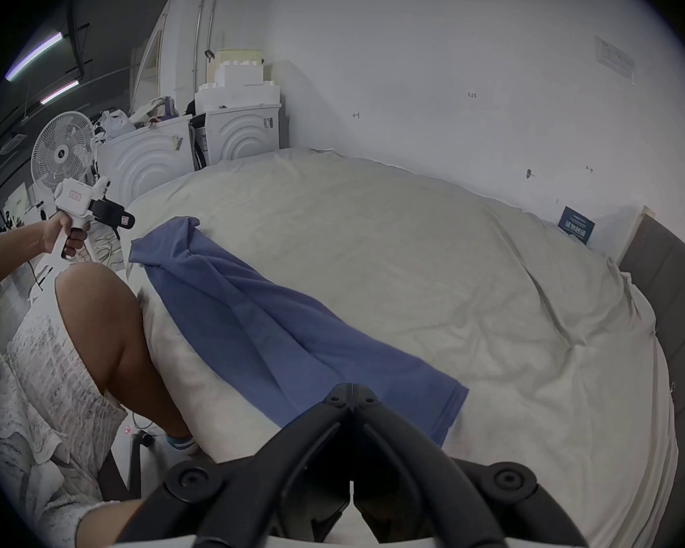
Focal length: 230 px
**Question:** Estimate depth: the point at [450, 433].
**Answer:** Around 6.9in.

**Question:** Is the distance from the camera to the point at [208, 422] greater than the distance to the point at [357, 118]? Yes or no?
**Answer:** no

**Question:** ok so the point at [258, 419] and the point at [317, 130], which one is further away from the camera in this shot
**Answer:** The point at [317, 130] is deeper.

**Question:** Give me the range from the camera to the point at [319, 322].
**Answer:** It's roughly 10.0in from the lens.

**Question:** What's the z-distance of the point at [218, 181] from the camera?
**Answer:** Its depth is about 31.1in.

